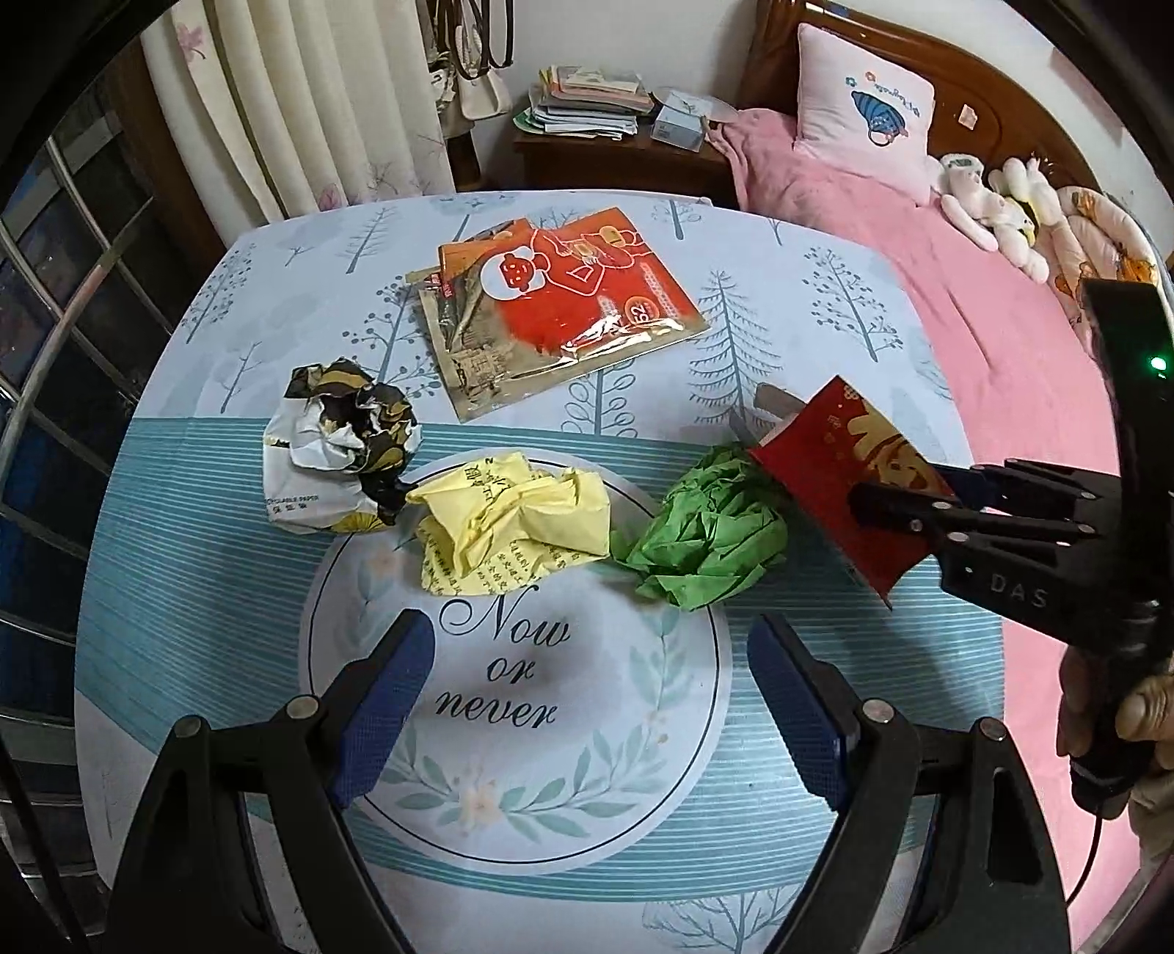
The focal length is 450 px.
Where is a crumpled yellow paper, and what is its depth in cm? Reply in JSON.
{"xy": [514, 529], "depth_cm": 17.1}
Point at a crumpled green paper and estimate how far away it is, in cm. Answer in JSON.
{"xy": [705, 544], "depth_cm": 16.8}
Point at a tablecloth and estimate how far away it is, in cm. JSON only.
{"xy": [221, 588], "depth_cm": 18.8}
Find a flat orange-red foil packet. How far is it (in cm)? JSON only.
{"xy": [566, 309], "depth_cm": 24.1}
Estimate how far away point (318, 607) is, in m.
0.189
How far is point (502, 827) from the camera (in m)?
0.155
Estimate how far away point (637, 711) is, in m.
0.178
